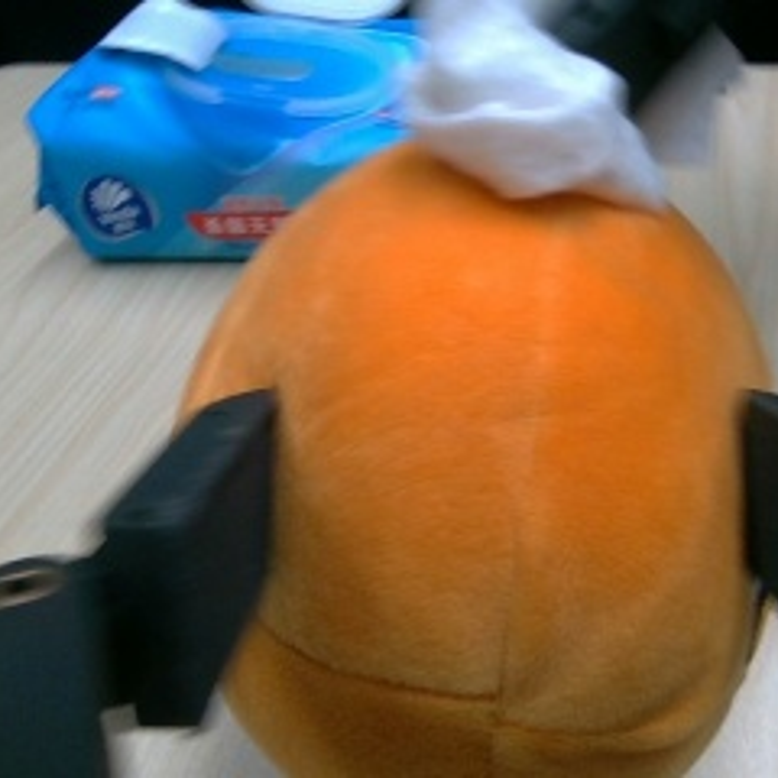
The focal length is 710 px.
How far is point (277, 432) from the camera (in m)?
0.09
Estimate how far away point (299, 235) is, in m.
0.10
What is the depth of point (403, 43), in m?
0.32
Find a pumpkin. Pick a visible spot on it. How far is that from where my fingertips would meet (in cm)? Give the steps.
Where the fingertips would meet: at (504, 435), depth: about 11.4 cm
Pumpkin: at (504, 348), depth: about 8.2 cm
Forward = object depth - fingertip depth = 8.2 - 11.4 = -3.2 cm
Right of the fingertips: about -0.3 cm
Down from the fingertips: about -1.2 cm
Total distance = sqrt(forward^2 + right^2 + down^2) = sqrt((-3.2)^2 + (-0.3)^2 + (-1.2)^2) = 3.4 cm
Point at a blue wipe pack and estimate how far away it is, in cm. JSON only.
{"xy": [192, 144], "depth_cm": 27.1}
